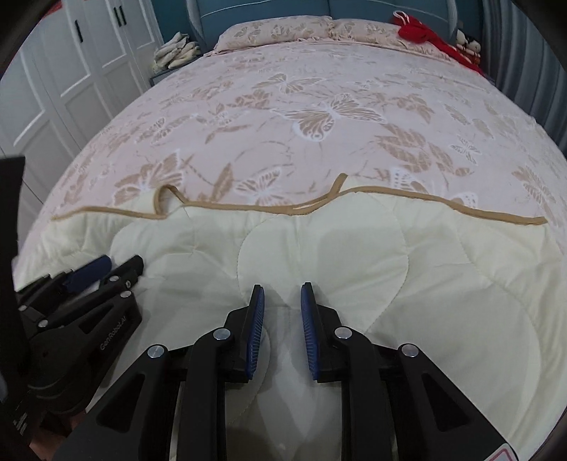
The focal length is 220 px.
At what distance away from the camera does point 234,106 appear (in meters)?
0.331

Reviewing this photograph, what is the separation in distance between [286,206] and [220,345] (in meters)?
0.131

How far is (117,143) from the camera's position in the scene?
36.2 cm

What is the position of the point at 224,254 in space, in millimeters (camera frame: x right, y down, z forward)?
(-40, 10, 141)

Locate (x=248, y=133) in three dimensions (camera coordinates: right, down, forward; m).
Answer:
(-0.048, -0.138, 0.265)

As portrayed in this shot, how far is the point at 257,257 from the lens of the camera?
5.30 inches

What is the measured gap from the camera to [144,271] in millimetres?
145

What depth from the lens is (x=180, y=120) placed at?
0.342 metres

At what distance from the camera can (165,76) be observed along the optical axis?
1152 mm

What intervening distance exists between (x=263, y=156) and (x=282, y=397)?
223mm

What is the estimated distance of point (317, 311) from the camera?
0.302ft

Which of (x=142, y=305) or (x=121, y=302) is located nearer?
(x=121, y=302)

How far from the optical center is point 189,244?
0.147m

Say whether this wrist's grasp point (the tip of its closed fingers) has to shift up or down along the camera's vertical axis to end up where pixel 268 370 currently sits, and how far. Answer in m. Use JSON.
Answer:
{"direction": "down", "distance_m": 0.028}

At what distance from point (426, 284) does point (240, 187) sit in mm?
179

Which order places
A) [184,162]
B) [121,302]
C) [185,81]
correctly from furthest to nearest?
[185,81] → [184,162] → [121,302]

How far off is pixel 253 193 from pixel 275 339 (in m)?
0.137

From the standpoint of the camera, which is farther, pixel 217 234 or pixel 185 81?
pixel 185 81

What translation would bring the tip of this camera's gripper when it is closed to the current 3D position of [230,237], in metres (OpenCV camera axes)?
(-0.037, -0.037, 0.016)

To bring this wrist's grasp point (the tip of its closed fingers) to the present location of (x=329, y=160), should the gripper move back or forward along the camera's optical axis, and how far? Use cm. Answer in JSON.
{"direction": "forward", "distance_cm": 8.5}

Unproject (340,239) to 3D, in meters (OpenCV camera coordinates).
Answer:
(0.031, 0.000, 0.121)

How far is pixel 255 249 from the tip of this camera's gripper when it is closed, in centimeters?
3.6

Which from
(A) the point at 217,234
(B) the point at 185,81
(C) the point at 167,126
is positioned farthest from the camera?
(B) the point at 185,81

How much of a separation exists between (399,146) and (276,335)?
238mm

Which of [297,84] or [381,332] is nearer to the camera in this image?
[381,332]

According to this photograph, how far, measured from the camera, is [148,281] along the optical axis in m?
0.132

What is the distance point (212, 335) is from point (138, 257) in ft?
0.388
